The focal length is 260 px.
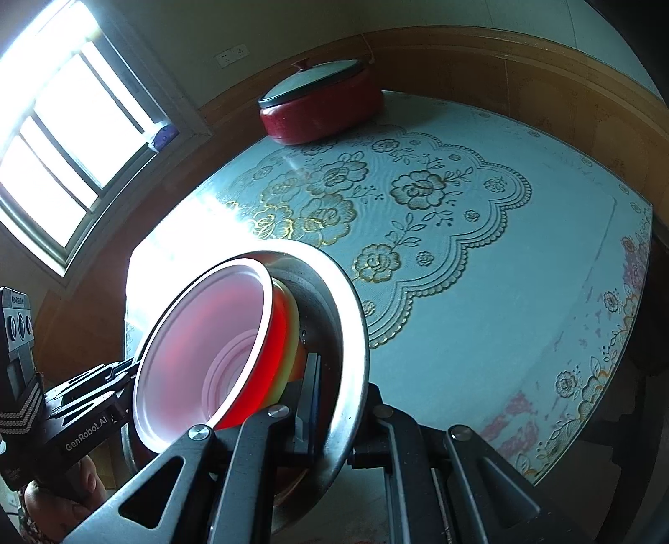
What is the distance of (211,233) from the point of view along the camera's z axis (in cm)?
49.6

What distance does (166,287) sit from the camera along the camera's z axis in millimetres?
467

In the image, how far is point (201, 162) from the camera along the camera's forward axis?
1.127m

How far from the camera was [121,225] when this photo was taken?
3.421ft

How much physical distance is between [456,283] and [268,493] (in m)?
0.260

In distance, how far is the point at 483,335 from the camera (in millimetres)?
215

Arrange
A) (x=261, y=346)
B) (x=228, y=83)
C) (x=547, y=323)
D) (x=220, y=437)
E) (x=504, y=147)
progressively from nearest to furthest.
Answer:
(x=220, y=437) → (x=261, y=346) → (x=547, y=323) → (x=504, y=147) → (x=228, y=83)

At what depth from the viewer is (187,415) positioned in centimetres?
13.8

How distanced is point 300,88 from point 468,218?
443 mm

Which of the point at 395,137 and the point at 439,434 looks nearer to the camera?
the point at 439,434

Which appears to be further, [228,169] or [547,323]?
[228,169]

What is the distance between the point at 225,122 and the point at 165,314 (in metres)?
1.346

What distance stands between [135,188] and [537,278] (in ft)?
5.161

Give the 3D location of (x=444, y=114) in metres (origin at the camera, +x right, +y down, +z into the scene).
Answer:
(0.261, -0.400, 0.440)

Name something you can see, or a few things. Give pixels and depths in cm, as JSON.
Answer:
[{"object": "red bowl", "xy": [276, 355], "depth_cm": 9.9}]

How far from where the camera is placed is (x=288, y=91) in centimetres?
43.7

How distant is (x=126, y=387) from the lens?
115 millimetres

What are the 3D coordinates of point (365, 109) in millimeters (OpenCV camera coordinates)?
(82, -420, 484)
